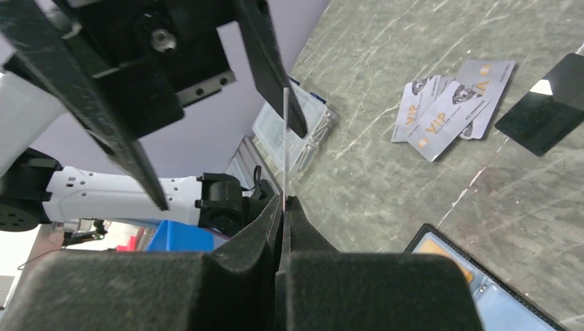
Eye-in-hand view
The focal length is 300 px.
Operator: Which side of the image has the silver VIP card at pixel (459, 103) in it, left or right?
Robot: right
Operator: Gust hitting the silver VIP card at pixel (459, 103) on its centre-facing side: would it move left or right in the photo?
Robot: right
Operator: Was the camera aimed too far left to have the black card at pixel (546, 114) centred?
Robot: yes
